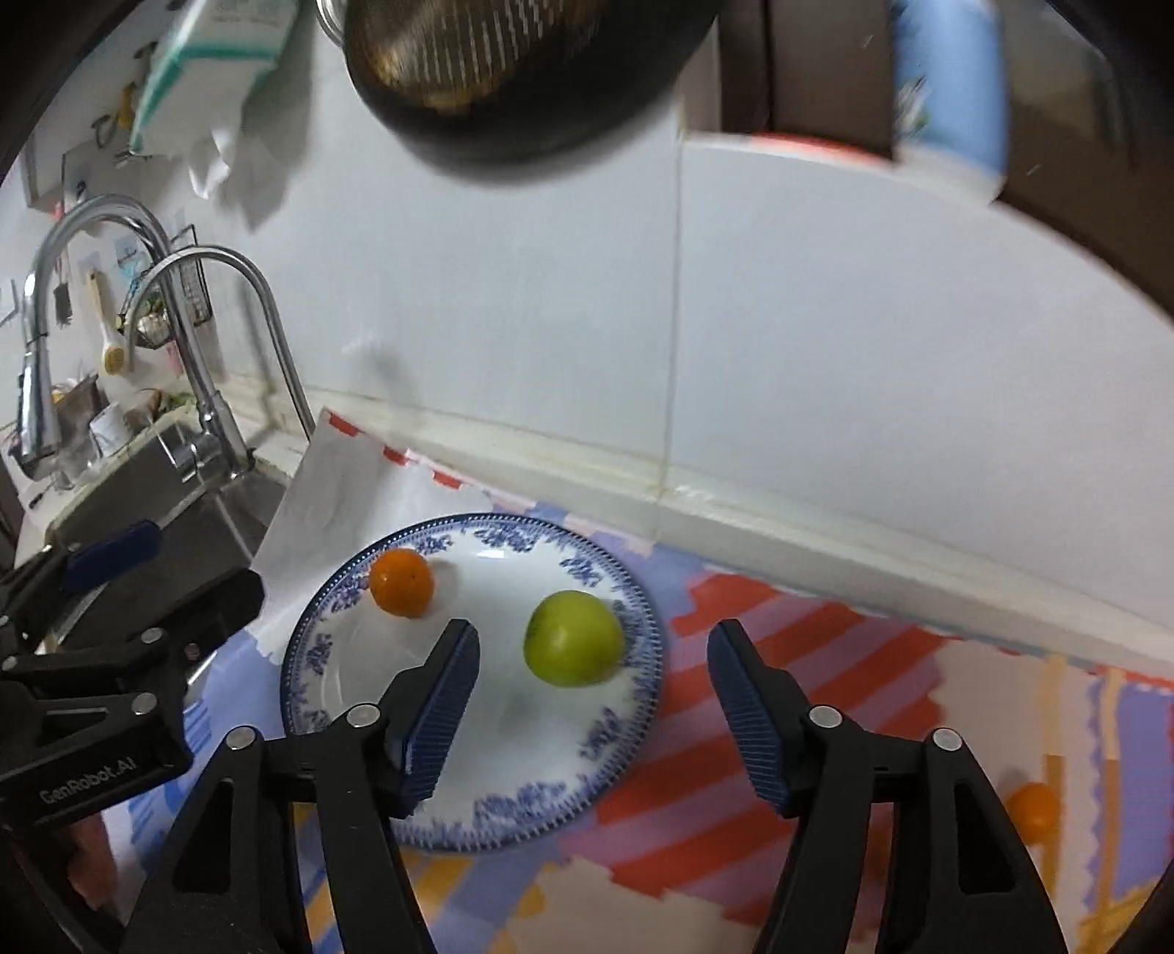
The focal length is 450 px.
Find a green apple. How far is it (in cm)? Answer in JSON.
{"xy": [572, 643], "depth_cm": 20.2}
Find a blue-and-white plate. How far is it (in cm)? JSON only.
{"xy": [536, 753], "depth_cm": 18.9}
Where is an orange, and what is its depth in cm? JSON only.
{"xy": [401, 574], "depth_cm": 24.1}
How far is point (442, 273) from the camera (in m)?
0.254
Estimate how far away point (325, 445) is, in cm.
27.0
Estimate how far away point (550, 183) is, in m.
0.191
